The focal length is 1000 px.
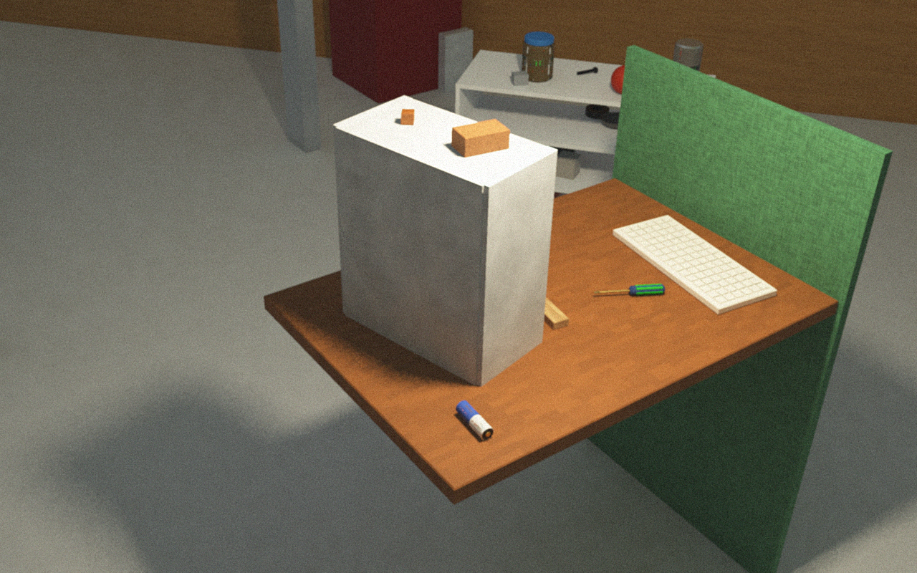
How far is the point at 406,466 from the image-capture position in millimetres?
2411

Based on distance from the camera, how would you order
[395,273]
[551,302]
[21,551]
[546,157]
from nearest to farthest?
1. [546,157]
2. [395,273]
3. [551,302]
4. [21,551]

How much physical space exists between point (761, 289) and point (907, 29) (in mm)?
2817

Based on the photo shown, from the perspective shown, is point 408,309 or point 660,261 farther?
point 660,261

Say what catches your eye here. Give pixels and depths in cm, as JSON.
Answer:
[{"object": "screwdriver", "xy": [640, 290], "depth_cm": 172.5}, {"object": "cube", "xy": [407, 117], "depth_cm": 148.9}]

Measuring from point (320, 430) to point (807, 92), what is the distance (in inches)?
109.67

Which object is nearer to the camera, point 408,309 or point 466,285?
point 466,285

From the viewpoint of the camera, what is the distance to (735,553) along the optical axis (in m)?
2.172

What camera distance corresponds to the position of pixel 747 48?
13.850ft

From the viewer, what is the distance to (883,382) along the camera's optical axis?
107.26 inches

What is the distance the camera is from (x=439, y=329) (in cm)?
152.0

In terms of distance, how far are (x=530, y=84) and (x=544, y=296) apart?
4.066 ft

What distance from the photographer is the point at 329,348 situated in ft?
5.217

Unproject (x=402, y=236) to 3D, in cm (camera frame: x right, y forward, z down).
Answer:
(-8.3, 148.7, -7.4)

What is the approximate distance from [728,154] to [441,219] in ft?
2.262

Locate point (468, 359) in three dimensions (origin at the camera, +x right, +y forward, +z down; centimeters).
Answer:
(1.6, 150.3, 11.0)

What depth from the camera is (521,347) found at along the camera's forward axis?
156.9 centimetres

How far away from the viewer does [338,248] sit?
3268mm
